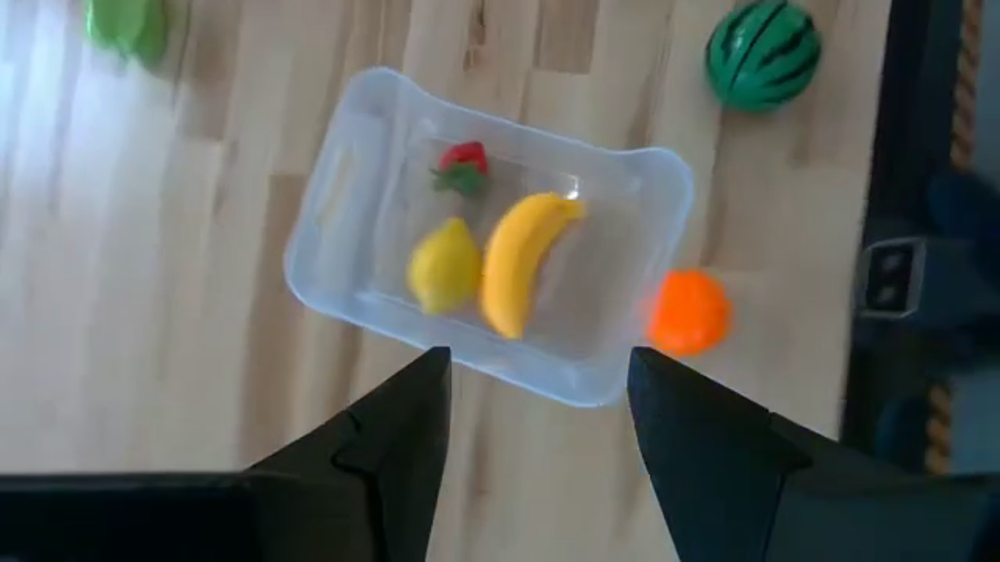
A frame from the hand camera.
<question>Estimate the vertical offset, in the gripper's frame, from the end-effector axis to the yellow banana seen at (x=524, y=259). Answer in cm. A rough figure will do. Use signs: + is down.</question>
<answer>4</answer>
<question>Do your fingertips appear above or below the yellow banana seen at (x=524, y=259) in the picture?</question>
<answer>below</answer>
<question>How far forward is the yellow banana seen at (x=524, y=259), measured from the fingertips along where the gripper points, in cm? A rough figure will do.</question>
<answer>20</answer>
